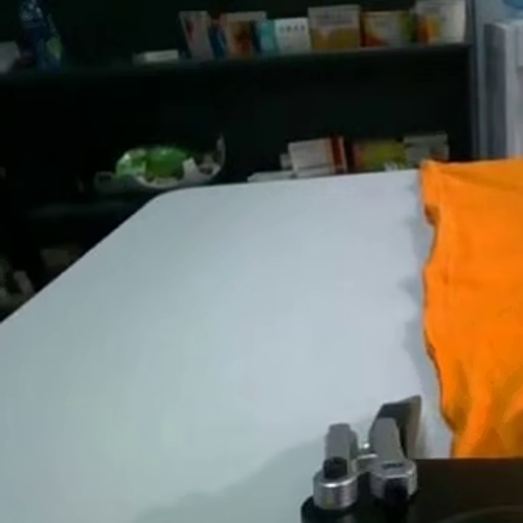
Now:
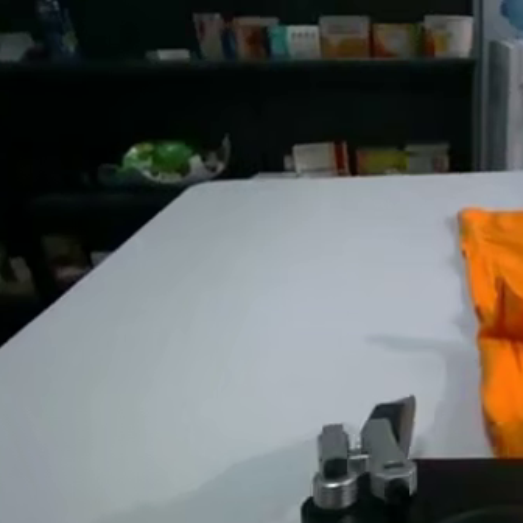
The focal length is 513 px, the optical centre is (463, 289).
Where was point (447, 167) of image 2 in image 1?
[447, 157]
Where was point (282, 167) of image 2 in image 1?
[279, 166]
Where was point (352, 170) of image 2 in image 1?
[350, 165]
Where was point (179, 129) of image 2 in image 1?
[171, 133]
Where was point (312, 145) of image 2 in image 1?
[307, 142]
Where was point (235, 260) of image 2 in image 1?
[191, 278]
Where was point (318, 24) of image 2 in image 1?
[307, 15]
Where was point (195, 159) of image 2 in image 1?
[188, 162]
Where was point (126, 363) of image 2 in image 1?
[48, 410]
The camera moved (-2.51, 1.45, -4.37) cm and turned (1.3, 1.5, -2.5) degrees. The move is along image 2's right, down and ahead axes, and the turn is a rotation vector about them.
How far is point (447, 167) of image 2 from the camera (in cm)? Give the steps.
In image 1: (447, 157)
Lens distortion: small
With the camera's turn undone = (447, 157) rotated by (-1.3, -1.5, 2.5) degrees = (439, 168)
Parallax in x = 439 − 447 = -8 px, too small to triangulate
Estimated depth ≈ 176.7 cm
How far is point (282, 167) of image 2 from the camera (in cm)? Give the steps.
In image 1: (279, 166)
Lens distortion: small
With the camera's turn undone = (279, 166) rotated by (-1.3, -1.5, 2.5) degrees = (270, 169)
Parallax in x = 270 − 282 = -12 px
Pixels from centre = 270 − 463 = -193 px
Depth = (focal length × move right − pixels from centre × move ahead) ÷ parallax = (513 × (-2.51) − (-193) × (-4.37)) ÷ (-12) = (-1287.63 − 843.41) ÷ (-12) = -2131.04 ÷ (-12) = 177.6 cm
